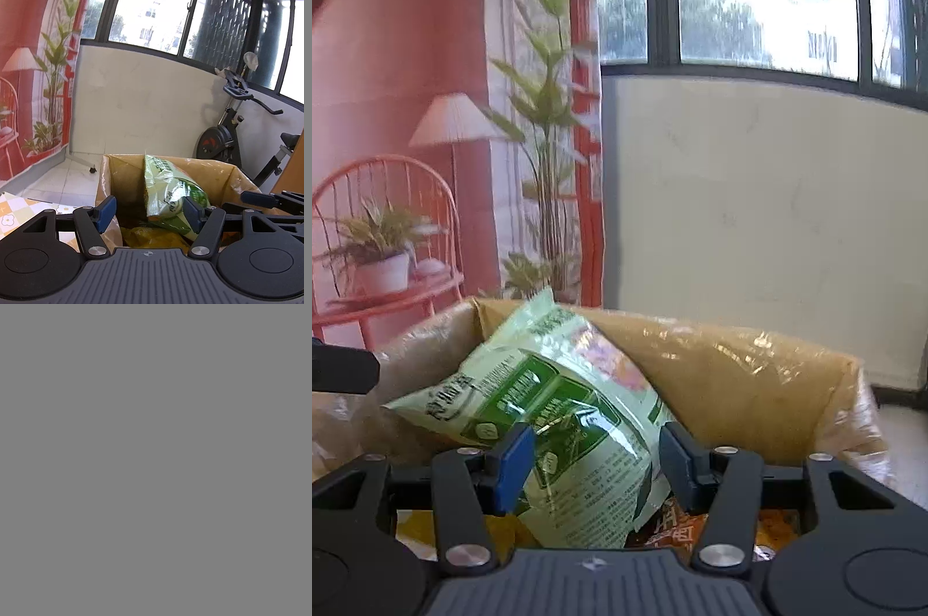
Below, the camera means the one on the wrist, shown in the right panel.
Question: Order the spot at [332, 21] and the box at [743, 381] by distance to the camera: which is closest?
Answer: Should be the box at [743, 381].

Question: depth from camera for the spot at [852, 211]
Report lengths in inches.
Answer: The camera is 50.0 in from the spot at [852, 211].

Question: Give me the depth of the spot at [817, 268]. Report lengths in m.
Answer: Looks like 1.390 m.

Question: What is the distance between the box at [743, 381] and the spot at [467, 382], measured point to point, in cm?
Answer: roughly 16.5 cm

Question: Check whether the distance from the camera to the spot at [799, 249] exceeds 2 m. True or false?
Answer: false

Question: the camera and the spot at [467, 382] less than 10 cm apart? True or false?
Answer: false

